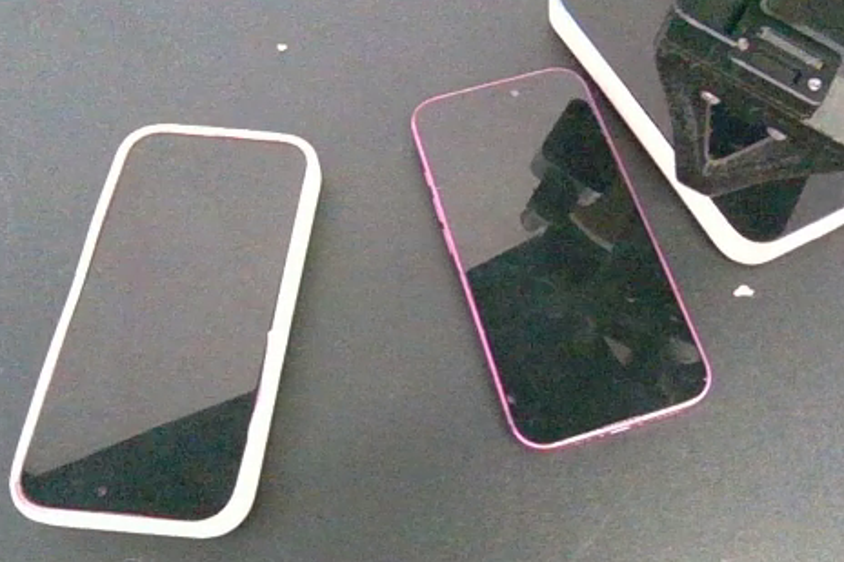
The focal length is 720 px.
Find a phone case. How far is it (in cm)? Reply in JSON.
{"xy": [233, 513], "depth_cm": 22.0}
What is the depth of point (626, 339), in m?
0.246
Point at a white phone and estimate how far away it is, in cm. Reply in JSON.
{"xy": [610, 6], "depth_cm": 30.4}
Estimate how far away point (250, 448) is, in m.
0.227
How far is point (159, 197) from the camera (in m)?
0.260
